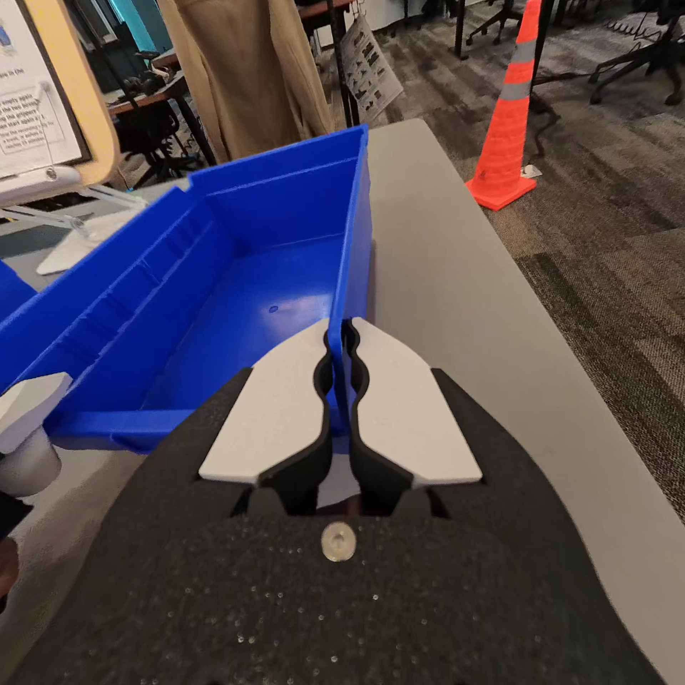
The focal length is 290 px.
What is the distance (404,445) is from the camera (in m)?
0.070

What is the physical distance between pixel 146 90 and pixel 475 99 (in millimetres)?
2449

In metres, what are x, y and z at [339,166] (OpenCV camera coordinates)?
(-0.004, -0.185, 0.302)

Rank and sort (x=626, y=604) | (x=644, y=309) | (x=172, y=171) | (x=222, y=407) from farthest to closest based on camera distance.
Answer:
(x=172, y=171)
(x=644, y=309)
(x=626, y=604)
(x=222, y=407)

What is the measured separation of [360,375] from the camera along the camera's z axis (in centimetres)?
9.6

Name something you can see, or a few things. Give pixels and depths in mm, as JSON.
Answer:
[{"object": "orange cone", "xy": [509, 122], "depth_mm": 1294}, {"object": "tan coat", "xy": [252, 74], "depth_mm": 1348}, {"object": "carpet", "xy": [612, 241], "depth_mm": 1213}, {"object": "bench", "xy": [463, 297], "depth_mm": 270}]

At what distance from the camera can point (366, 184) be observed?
25.0cm

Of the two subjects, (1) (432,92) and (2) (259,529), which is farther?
(1) (432,92)

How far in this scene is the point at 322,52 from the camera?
4.366m

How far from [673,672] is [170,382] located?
337 millimetres

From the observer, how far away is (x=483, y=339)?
0.239 m

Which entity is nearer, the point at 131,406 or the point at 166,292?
the point at 131,406

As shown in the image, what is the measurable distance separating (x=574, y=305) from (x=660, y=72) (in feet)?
7.759

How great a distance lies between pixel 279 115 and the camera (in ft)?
4.989

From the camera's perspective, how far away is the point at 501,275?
275 millimetres

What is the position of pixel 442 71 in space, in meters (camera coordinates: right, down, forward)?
(1.046, -2.834, 3.005)

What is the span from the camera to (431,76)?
298.7cm

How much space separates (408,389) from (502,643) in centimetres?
5.5
